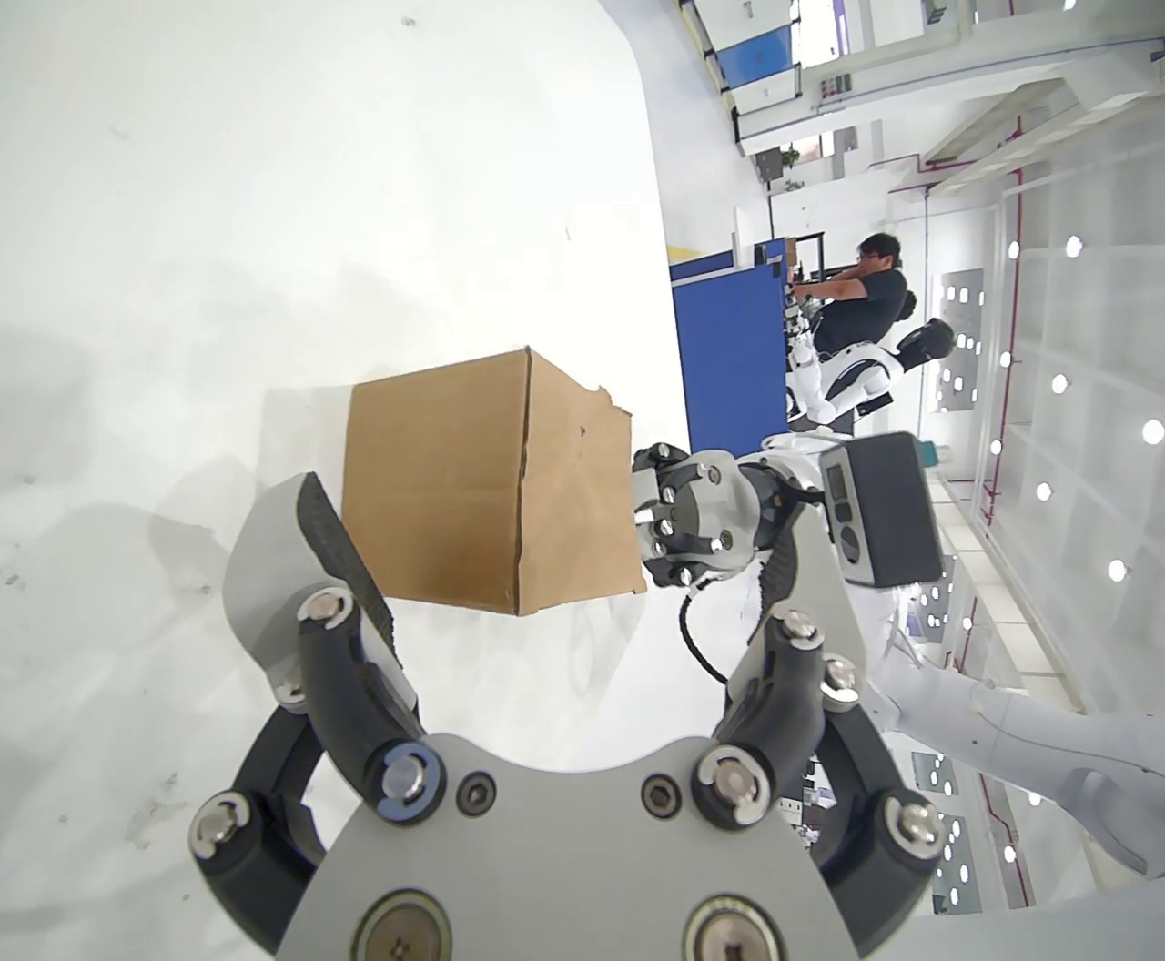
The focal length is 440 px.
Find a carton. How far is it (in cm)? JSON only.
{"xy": [482, 492], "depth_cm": 13.2}
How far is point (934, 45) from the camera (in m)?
3.59
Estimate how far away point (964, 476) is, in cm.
539.6
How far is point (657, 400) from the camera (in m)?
0.52
